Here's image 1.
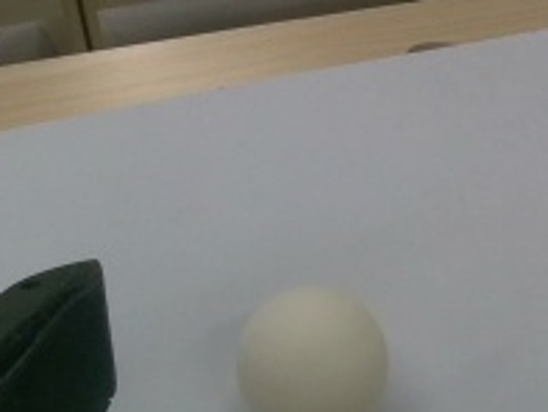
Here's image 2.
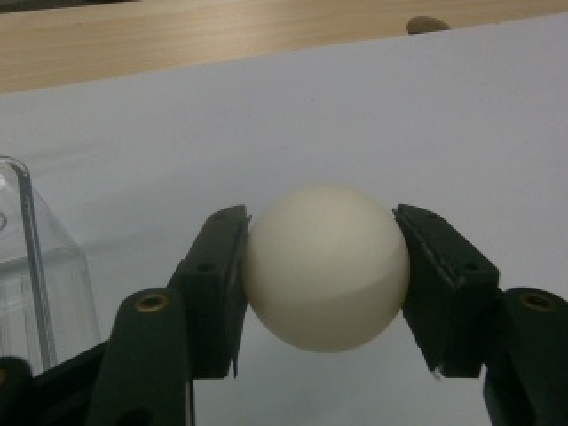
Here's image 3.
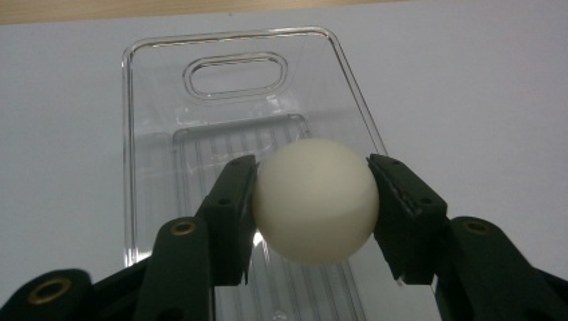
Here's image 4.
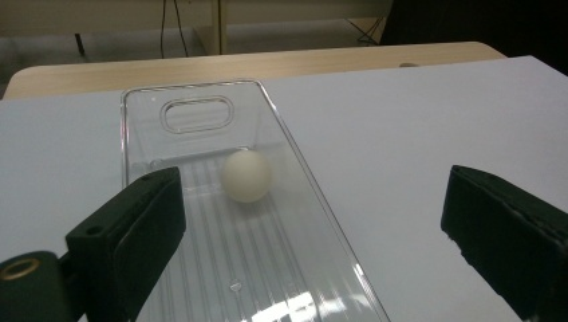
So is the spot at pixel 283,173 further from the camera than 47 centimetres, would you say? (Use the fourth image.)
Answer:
No
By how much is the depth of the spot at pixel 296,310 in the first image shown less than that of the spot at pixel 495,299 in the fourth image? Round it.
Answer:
6 centimetres
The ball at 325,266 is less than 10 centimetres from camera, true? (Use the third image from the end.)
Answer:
Yes
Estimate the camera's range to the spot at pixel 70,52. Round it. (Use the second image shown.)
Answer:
28 centimetres
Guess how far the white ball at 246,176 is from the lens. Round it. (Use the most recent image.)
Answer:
22 centimetres
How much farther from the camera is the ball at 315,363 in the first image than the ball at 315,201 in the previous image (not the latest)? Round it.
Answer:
6 centimetres
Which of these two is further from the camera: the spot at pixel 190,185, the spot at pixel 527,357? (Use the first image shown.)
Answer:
The spot at pixel 190,185
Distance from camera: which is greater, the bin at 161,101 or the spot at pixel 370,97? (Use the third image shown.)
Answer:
The spot at pixel 370,97
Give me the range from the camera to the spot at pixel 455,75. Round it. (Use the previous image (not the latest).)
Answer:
24 centimetres
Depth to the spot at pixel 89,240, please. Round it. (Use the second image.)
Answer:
20 centimetres
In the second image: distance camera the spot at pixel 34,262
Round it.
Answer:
12 centimetres
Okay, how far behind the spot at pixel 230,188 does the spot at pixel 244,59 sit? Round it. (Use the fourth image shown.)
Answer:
20 centimetres
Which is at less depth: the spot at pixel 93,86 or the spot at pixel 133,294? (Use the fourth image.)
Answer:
The spot at pixel 133,294
